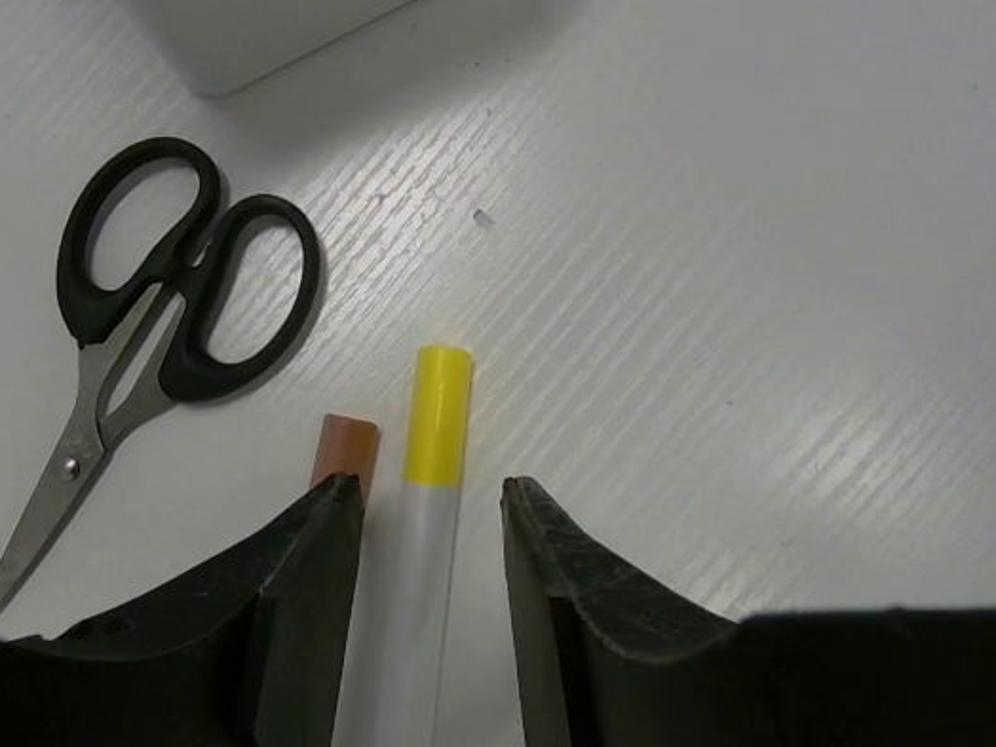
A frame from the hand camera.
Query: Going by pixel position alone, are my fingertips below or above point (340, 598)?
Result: above
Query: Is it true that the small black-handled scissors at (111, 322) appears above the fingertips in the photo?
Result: yes
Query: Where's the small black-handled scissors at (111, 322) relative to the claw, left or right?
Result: left
